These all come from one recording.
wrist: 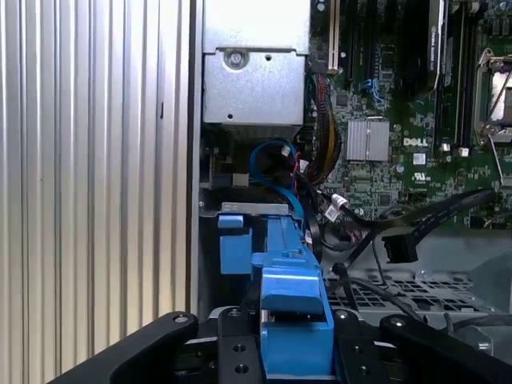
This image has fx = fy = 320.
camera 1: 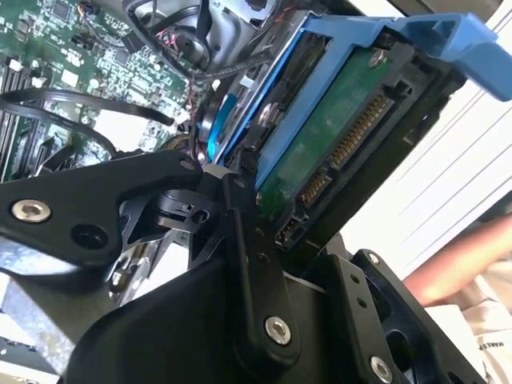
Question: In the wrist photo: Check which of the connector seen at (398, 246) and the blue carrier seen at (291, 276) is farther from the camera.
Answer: The connector

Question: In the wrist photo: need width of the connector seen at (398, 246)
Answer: 0.6 in

